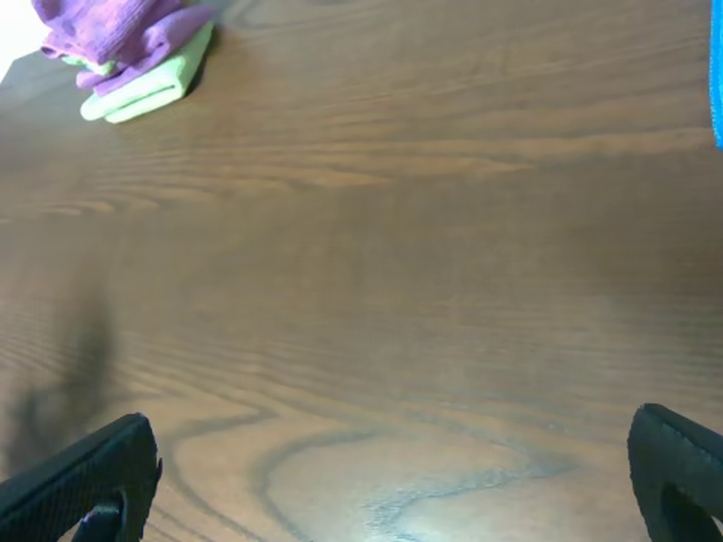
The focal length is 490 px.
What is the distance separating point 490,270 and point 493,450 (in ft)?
0.348

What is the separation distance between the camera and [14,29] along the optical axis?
3.136ft

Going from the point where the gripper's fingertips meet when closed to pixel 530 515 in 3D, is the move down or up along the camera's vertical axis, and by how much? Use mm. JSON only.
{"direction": "down", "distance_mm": 89}

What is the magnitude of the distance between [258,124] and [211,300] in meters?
0.178

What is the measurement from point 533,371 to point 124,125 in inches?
22.05

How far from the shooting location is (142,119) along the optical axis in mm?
588

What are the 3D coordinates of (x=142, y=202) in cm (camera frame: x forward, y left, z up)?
(51.9, 22.9, 7.2)

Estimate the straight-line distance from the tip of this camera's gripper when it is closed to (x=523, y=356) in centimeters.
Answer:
19.9

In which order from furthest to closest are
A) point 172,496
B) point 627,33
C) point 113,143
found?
point 113,143 > point 172,496 > point 627,33

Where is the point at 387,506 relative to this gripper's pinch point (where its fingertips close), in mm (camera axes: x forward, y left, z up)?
(184, -12, -101)

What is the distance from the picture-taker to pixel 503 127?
33.5 centimetres

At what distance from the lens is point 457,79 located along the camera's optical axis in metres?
0.372

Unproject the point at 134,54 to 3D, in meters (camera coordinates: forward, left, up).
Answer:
(0.540, 0.247, 0.237)

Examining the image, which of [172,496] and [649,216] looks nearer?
[649,216]

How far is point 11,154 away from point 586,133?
0.803 meters

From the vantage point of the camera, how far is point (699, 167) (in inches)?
10.31

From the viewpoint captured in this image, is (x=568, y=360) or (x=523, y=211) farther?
(x=523, y=211)

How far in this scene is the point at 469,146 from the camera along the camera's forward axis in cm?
34.3

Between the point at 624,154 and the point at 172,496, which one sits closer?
the point at 624,154

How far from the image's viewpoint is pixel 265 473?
1.070 ft

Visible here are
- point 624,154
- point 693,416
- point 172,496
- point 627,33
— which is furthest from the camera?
point 172,496

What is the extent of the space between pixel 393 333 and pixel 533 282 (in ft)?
0.307

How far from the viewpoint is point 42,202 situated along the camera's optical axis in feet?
2.072

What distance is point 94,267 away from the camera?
1.698 feet

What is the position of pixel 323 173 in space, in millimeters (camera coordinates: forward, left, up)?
(404, 31, 80)

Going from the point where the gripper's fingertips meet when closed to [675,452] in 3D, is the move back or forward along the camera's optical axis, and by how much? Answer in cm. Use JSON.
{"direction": "back", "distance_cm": 2.0}

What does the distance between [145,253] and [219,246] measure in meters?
0.099
